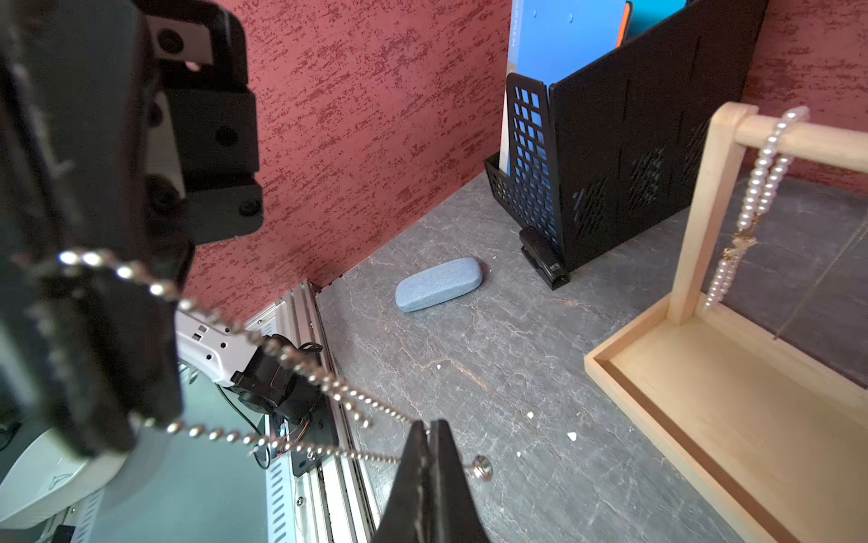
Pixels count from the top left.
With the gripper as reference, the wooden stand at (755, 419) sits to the right.
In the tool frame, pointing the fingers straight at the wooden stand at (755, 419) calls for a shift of 0.31 m to the right and 0.17 m down.
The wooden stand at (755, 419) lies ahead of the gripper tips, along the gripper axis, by 0.14 m.
